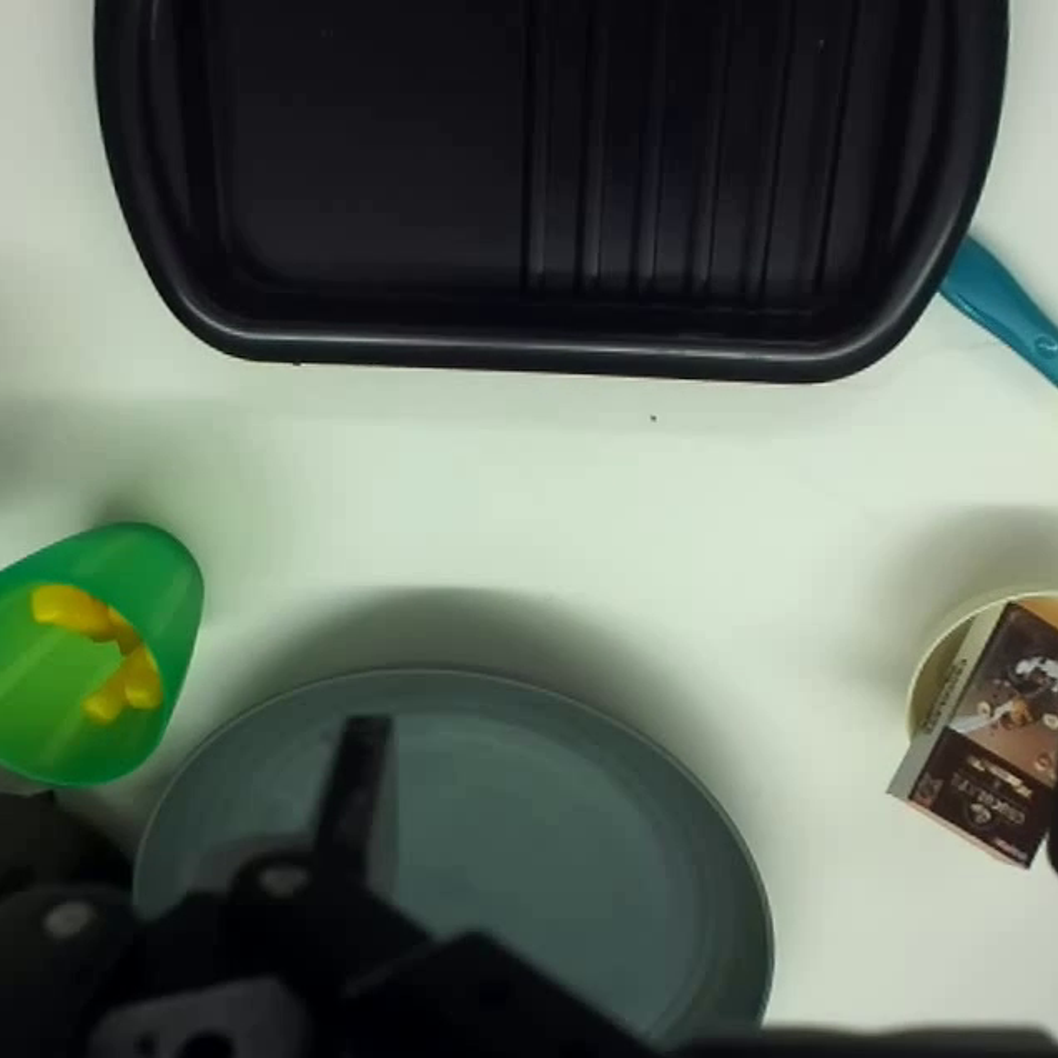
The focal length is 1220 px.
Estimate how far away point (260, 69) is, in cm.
37.1
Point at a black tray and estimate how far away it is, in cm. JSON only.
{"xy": [541, 185], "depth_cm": 37.8}
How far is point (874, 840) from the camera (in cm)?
47.8
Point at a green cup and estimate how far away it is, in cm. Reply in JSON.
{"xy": [24, 667], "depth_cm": 42.7}
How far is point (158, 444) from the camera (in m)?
0.44
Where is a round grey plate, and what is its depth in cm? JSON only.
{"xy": [571, 850], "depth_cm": 48.6}
